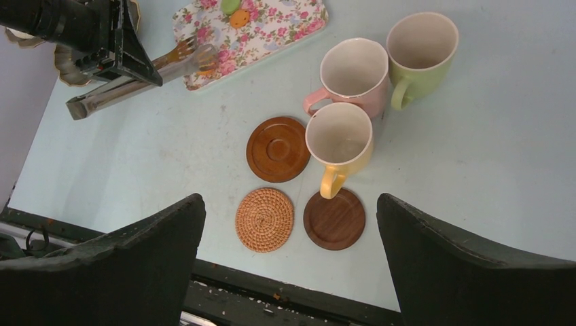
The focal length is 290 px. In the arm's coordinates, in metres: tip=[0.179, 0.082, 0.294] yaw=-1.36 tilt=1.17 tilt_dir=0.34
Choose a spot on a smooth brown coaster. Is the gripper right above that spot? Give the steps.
Smooth brown coaster: pixel (335, 216)
Where the gripper would land: (353, 226)
Gap right in the picture ≈ -0.025 m
Gap up in the picture ≈ 0.015 m
Picture right, in the arm's axes = (cos(yaw), sin(yaw)) = (cos(-1.36), sin(-1.36)) = (0.209, -0.978)
Picture up, in the arm's axes = (-sin(yaw), cos(yaw)) = (0.978, 0.209)
Move = gap right * picture right + gap up * picture up = -0.025 * (0.209, -0.978) + 0.015 * (0.978, 0.209) = (0.009, 0.028) m
Target = tip + move = (0.179, 0.082) + (0.009, 0.028) = (0.188, 0.110) m
Length of the move = sqrt(0.009^2 + 0.028^2) = 0.029 m
Lined up (within 0.02 m)? 0.029 >= 0.02, so no
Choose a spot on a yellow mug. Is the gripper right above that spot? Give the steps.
Yellow mug: pixel (339, 129)
Where the gripper would land: (353, 226)
Gap right in the picture ≈ -0.007 m
Gap up in the picture ≈ 0.129 m
Picture right, in the arm's axes = (cos(yaw), sin(yaw)) = (cos(-1.36), sin(-1.36)) = (0.209, -0.978)
Picture up, in the arm's axes = (-sin(yaw), cos(yaw)) = (0.978, 0.209)
Move = gap right * picture right + gap up * picture up = -0.007 * (0.209, -0.978) + 0.129 * (0.978, 0.209) = (0.125, 0.034) m
Target = tip + move = (0.179, 0.082) + (0.125, 0.034) = (0.304, 0.116) m
Length of the move = sqrt(0.125^2 + 0.034^2) = 0.130 m
Lined up (within 0.02 m)? 0.130 >= 0.02, so no
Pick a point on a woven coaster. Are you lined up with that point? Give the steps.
Woven coaster: pixel (265, 213)
Where the gripper would land: (353, 226)
Gap right in the picture ≈ -0.135 m
Gap up in the picture ≈ 0.024 m
Picture right, in the arm's axes = (cos(yaw), sin(yaw)) = (cos(-1.36), sin(-1.36)) = (0.209, -0.978)
Picture up, in the arm's axes = (-sin(yaw), cos(yaw)) = (0.978, 0.209)
Move = gap right * picture right + gap up * picture up = -0.135 * (0.209, -0.978) + 0.024 * (0.978, 0.209) = (-0.005, 0.137) m
Target = tip + move = (0.179, 0.082) + (-0.005, 0.137) = (0.174, 0.219) m
Length of the move = sqrt((-0.005)^2 + 0.137^2) = 0.137 m
Lined up (within 0.02 m)? 0.137 >= 0.02, so no
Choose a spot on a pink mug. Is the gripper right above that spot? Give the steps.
Pink mug: pixel (354, 61)
Where the gripper would land: (353, 226)
Gap right in the picture ≈ 0.023 m
Gap up in the picture ≈ 0.210 m
Picture right, in the arm's axes = (cos(yaw), sin(yaw)) = (cos(-1.36), sin(-1.36)) = (0.209, -0.978)
Picture up, in the arm's axes = (-sin(yaw), cos(yaw)) = (0.978, 0.209)
Move = gap right * picture right + gap up * picture up = 0.023 * (0.209, -0.978) + 0.210 * (0.978, 0.209) = (0.210, 0.021) m
Target = tip + move = (0.179, 0.082) + (0.210, 0.021) = (0.389, 0.103) m
Length of the move = sqrt(0.210^2 + 0.021^2) = 0.211 m
Lined up (within 0.02 m)? 0.211 >= 0.02, so no
